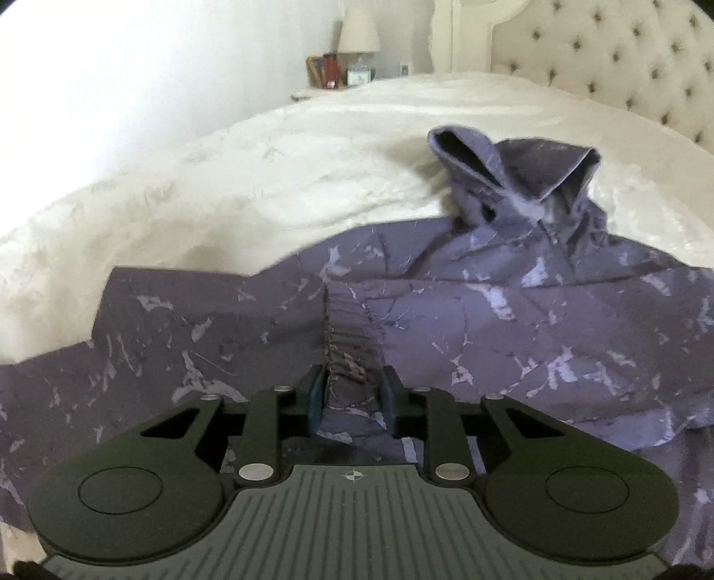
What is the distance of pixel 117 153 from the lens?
835mm

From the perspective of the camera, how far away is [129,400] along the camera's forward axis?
153 millimetres

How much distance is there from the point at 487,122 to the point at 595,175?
0.26 m

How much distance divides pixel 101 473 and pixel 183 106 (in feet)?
4.19

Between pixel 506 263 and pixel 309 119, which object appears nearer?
pixel 506 263

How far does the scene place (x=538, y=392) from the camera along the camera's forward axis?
0.510ft

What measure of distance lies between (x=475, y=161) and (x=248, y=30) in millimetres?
1204

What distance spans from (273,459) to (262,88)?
143.5 centimetres

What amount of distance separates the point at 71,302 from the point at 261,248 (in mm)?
186

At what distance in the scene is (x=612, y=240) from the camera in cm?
27.4

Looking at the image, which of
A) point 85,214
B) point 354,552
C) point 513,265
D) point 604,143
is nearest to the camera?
point 354,552

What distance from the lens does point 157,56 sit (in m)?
0.75

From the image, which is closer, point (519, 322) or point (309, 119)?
point (519, 322)

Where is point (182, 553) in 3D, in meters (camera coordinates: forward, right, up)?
(0.036, -0.027, -0.040)

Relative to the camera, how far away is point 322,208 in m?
0.31

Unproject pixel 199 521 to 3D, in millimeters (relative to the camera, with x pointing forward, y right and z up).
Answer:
(44, -27, -39)

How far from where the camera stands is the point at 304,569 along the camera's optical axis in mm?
38

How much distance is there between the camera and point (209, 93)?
0.98 meters

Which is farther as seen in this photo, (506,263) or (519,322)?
(506,263)

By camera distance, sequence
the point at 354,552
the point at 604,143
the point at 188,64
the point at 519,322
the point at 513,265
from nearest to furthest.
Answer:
the point at 354,552, the point at 519,322, the point at 513,265, the point at 604,143, the point at 188,64

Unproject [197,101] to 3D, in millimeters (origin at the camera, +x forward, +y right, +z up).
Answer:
(964, -570, 733)

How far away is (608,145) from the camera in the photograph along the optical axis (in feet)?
1.72

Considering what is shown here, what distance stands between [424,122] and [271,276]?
481mm
